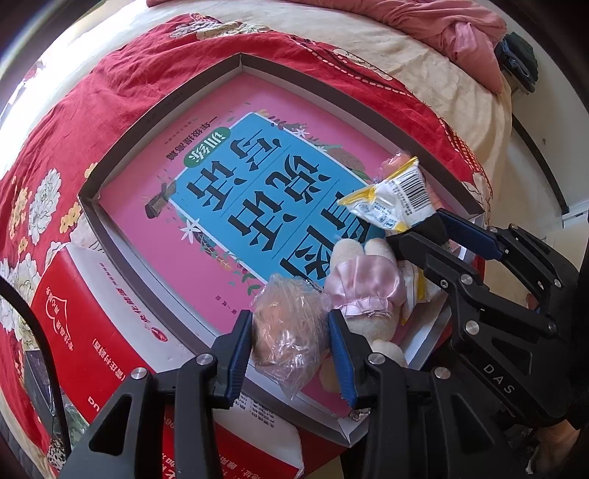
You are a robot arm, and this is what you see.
- whats closer to the camera pixel x=151, y=152 or the plastic-wrapped bun seen at x=287, y=332
A) pixel x=151, y=152 B) the plastic-wrapped bun seen at x=287, y=332
- B
- Guess how far the tray seen at x=155, y=111 is from the lens.
A) 8.4 cm B) 14.9 cm C) 46.9 cm D) 26.4 cm
- B
- Please tell me the depth of the plush toy seen at x=364, y=291 as seen from the camera.
A) 6.9 cm B) 22.3 cm C) 3.9 cm D) 12.4 cm
- D
- What's farther from the viewpoint: pixel x=386, y=261 or pixel x=317, y=166?
A) pixel x=386, y=261 B) pixel x=317, y=166
- B
- When you look at this photo, can you tell me which of the two, pixel x=196, y=156 or pixel x=360, y=344, is positioned farther away from the camera that took it?
A) pixel x=196, y=156 B) pixel x=360, y=344
- A
